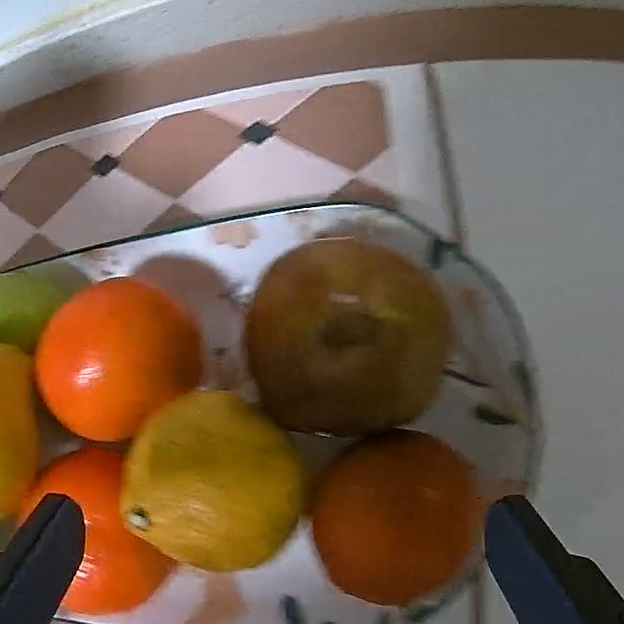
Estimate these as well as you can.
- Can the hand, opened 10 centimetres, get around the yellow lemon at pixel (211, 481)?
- yes
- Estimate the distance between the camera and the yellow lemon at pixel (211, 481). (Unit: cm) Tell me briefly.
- Roughly 14.0 centimetres from the viewpoint.
